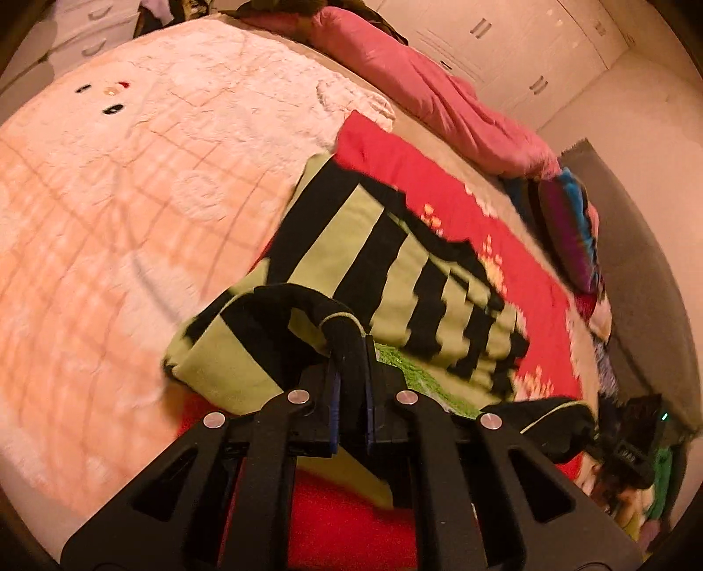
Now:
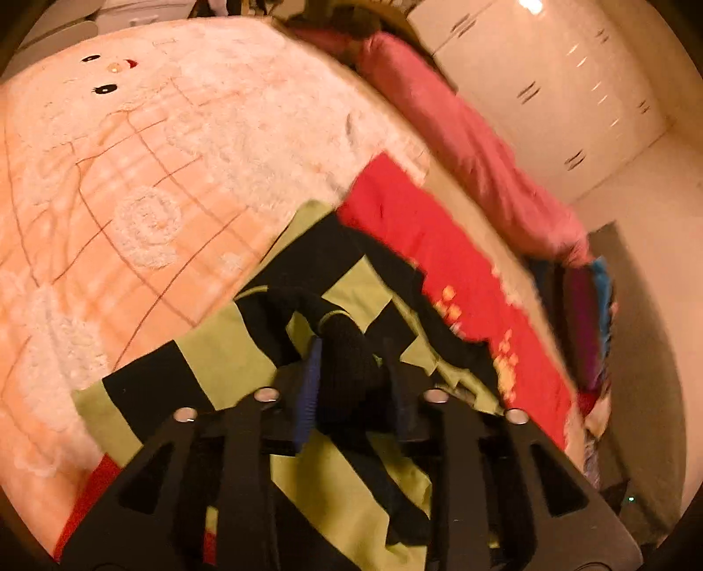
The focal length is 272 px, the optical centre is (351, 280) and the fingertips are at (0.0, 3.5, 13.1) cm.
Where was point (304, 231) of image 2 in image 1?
[315, 174]
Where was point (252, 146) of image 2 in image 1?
[254, 127]
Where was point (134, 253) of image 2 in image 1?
[197, 214]
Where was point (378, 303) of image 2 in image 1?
[375, 212]
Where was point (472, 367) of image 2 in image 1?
[460, 260]
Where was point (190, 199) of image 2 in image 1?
[224, 172]
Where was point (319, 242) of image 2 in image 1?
[327, 179]
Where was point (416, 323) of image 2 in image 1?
[405, 226]
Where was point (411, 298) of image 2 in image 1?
[399, 212]
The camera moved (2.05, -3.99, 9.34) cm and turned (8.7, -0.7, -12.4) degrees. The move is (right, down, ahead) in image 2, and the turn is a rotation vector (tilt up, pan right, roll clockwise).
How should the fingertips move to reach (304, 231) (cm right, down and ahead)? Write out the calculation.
In image 1: (315, 174)
Lens distortion: small
With the camera's turn undone = (315, 174) rotated by (-8.7, 0.7, 12.4) degrees = (338, 214)
Parallax in x = 338 - 304 = 34 px
Pixels from centre = 338 - 351 = -13 px
Depth = (focal length * move right - pixels from centre * move ahead) / parallax = (272 * 2.05 - (-13) * 9.34) / 34 = (557.6 - (-121.42)) / 34 = 679.02 / 34 = 20.0 cm
Right of the camera = (x - centre x) * depth / focal length = (304 - 351) * 20.0 / 272 = -3.5 cm
Down from the camera = (y - centre y) * depth / focal length = (231 - 280) * 20.0 / 272 = -3.6 cm
From the fingertips = (right, down, depth) - fingertips = (-3.5, -3.6, 20.0) - (0.0, 3.5, 13.1) = (-3.5, -7.1, 6.9) cm
Would the fingertips close on that exact spot? no
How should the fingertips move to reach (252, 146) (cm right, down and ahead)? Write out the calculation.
In image 1: (254, 127)
Lens distortion: large, but it mostly cancels out here
With the camera's turn undone = (254, 127) rotated by (-8.7, 0.7, 12.4) degrees = (293, 163)
Parallax in x = 293 - 252 = 41 px
Pixels from centre = 293 - 351 = -58 px
Depth = (focal length * move right - pixels from centre * move ahead) / parallax = (272 * 2.05 - (-58) * 9.34) / 41 = (557.6 - (-541.72)) / 41 = 1099.32 / 41 = 26.8 cm
Right of the camera: about -11.3 cm
Down from the camera: about -15.2 cm
From the fingertips = (right, down, depth) - fingertips = (-11.3, -15.2, 26.8) - (0.0, 3.5, 13.1) = (-11.3, -18.7, 13.7) cm
Would the fingertips close on that exact spot? no
